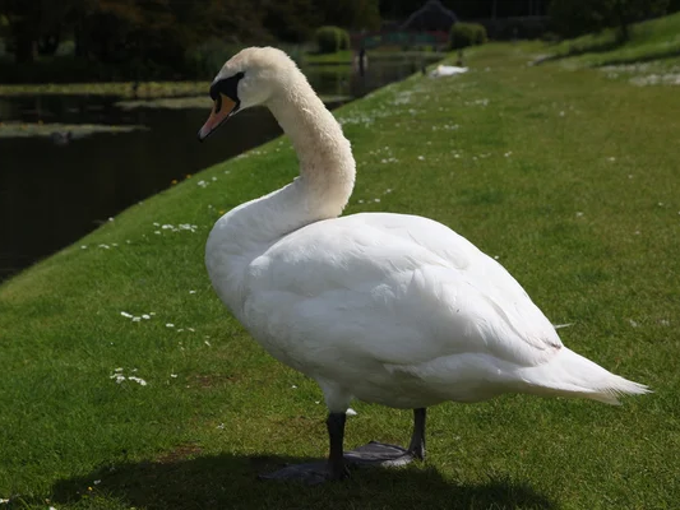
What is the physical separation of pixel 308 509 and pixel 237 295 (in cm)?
113

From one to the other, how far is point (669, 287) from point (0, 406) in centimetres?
520

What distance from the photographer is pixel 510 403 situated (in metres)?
5.74

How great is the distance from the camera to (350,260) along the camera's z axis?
4457 millimetres

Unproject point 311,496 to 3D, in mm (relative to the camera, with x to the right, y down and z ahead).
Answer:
(-142, 1220, 4688)

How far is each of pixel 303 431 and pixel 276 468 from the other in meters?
0.57

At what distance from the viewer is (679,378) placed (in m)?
5.81

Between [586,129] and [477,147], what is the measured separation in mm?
2831

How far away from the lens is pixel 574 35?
175 ft

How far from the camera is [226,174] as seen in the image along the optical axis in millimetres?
15212

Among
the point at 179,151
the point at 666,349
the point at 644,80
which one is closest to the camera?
the point at 666,349

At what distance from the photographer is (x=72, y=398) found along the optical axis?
6.13 metres

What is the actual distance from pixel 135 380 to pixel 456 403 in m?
2.21

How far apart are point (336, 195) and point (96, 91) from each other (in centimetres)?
3984

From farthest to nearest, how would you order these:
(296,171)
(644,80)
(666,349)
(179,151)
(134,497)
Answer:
(644,80) → (179,151) → (296,171) → (666,349) → (134,497)

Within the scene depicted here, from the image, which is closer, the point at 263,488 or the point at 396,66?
the point at 263,488

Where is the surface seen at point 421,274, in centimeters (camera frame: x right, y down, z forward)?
(38, 9, 435)

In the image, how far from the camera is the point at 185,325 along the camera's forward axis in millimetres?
7561

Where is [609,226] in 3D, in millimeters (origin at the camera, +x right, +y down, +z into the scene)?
(2844, -303, 9799)

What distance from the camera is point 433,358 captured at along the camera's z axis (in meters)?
4.22

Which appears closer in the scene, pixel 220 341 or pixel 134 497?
pixel 134 497

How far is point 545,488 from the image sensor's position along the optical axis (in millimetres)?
4655
